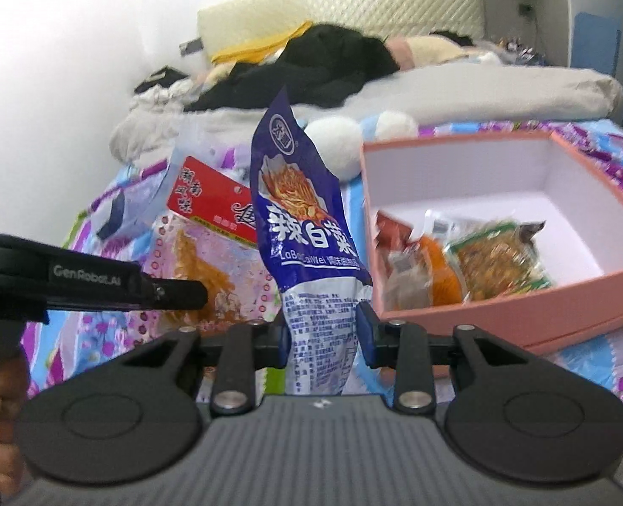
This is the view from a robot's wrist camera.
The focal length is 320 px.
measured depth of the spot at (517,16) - 1330 millimetres.
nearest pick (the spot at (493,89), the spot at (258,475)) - The spot at (258,475).
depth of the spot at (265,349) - 89 millimetres.
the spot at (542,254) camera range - 366 millimetres.
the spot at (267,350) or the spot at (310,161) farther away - The spot at (310,161).
